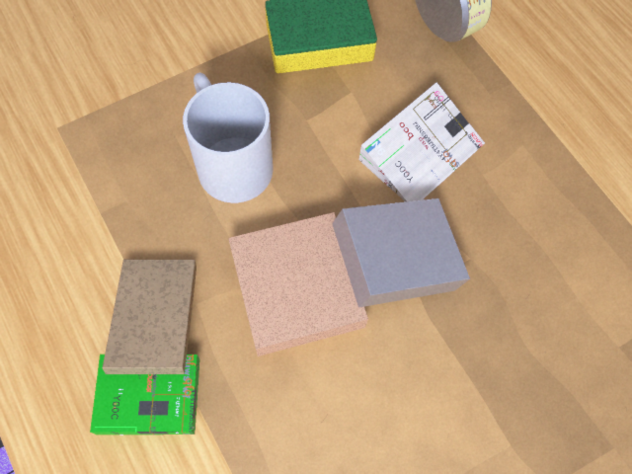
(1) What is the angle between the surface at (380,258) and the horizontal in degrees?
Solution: 17
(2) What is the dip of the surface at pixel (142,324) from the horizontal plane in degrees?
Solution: 12
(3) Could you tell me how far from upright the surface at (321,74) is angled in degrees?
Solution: 90
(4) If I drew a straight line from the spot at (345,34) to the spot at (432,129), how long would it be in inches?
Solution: 4.9
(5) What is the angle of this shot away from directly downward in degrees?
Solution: 23
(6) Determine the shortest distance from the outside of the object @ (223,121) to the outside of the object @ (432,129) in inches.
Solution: 3.2
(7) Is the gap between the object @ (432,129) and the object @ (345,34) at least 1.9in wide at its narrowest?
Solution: Yes
